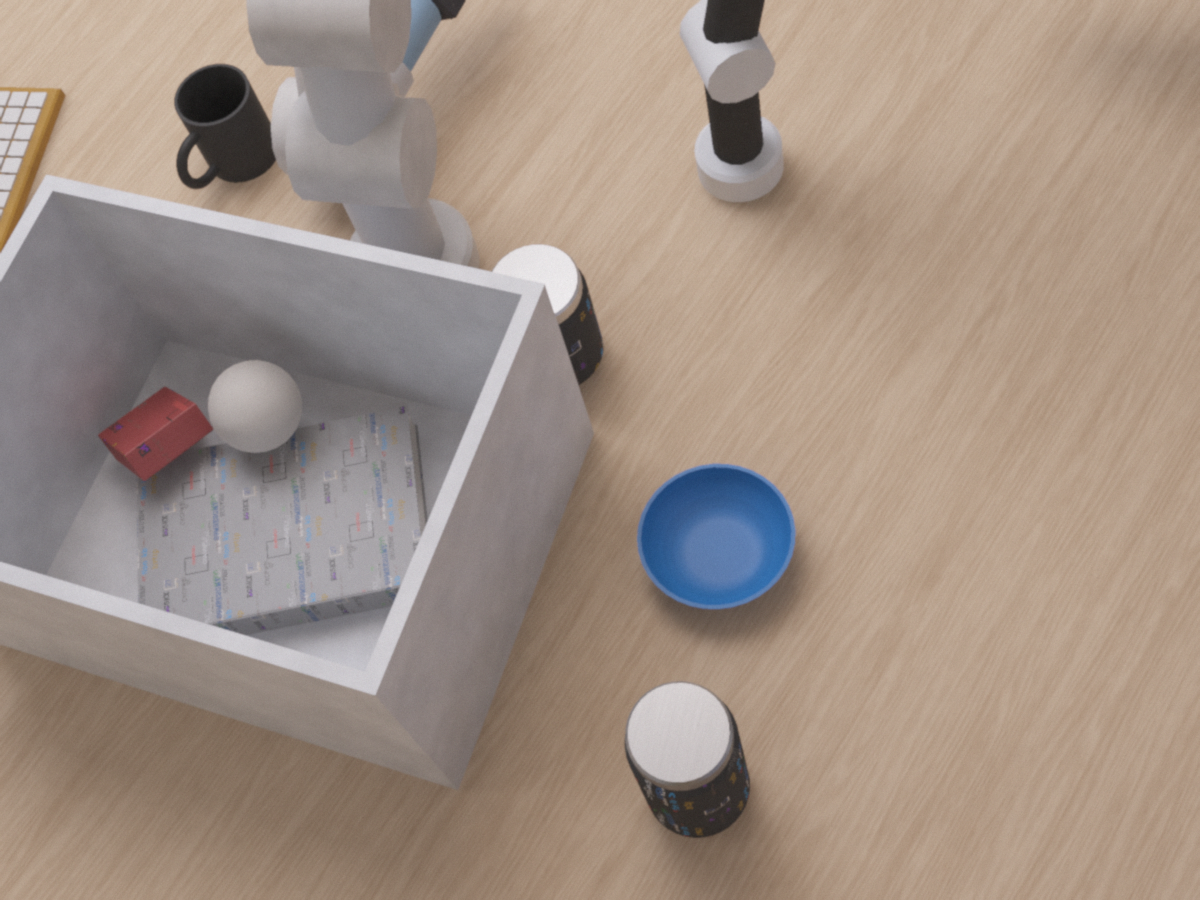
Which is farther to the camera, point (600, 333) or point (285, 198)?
point (285, 198)

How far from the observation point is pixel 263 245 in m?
1.130

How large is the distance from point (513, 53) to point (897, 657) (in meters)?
0.667

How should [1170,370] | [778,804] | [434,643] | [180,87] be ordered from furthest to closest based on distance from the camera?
[180,87]
[1170,370]
[778,804]
[434,643]

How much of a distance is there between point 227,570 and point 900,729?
0.517 metres

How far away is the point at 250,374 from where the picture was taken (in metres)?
1.207

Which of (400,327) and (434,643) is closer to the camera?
(434,643)

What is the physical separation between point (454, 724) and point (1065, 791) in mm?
421

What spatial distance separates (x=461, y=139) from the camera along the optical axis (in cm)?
141.3

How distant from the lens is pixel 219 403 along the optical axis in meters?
1.205

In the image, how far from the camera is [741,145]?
1290 mm

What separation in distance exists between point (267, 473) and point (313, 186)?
0.748 feet

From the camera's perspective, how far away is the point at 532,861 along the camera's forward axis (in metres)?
1.112

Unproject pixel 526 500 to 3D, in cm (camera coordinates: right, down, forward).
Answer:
(-5.3, 3.6, 113.7)

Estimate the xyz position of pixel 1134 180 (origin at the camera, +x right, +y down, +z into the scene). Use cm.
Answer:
(43.6, -22.0, 129.0)

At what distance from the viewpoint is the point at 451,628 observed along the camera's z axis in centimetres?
105.0

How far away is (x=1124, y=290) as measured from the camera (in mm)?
1246
